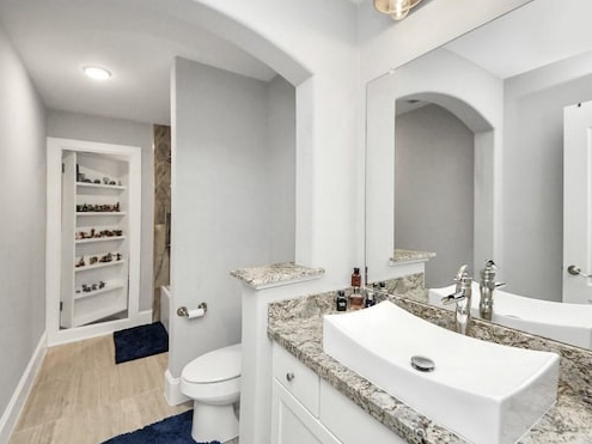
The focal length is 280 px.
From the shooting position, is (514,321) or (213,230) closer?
(514,321)

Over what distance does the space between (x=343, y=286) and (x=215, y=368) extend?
91cm

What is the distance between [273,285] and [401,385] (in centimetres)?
65

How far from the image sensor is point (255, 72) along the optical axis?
2139 millimetres

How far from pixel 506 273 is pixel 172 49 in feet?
7.22

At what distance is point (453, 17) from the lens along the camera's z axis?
1.15m

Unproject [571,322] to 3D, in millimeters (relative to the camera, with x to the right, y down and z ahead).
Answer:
(848, 308, 935)

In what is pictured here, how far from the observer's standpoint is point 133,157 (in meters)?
3.21

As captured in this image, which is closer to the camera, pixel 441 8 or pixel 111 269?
pixel 441 8

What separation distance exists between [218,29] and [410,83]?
910 millimetres

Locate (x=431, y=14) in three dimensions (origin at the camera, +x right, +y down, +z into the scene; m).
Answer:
(0.58, -0.89, 1.22)

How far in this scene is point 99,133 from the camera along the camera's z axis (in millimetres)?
2998

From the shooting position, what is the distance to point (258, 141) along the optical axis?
2285mm

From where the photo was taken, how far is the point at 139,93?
8.12ft

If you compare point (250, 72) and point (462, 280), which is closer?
point (462, 280)

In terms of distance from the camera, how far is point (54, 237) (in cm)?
283

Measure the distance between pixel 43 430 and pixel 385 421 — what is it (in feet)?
7.18

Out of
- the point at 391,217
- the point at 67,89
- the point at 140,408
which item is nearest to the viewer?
the point at 391,217

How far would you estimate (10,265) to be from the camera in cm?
171

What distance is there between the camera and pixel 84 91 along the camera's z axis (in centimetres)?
239

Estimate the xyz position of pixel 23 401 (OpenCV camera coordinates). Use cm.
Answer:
(-191, 125, 194)

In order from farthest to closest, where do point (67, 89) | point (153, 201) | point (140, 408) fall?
1. point (153, 201)
2. point (67, 89)
3. point (140, 408)

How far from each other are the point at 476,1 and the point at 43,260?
3750 millimetres
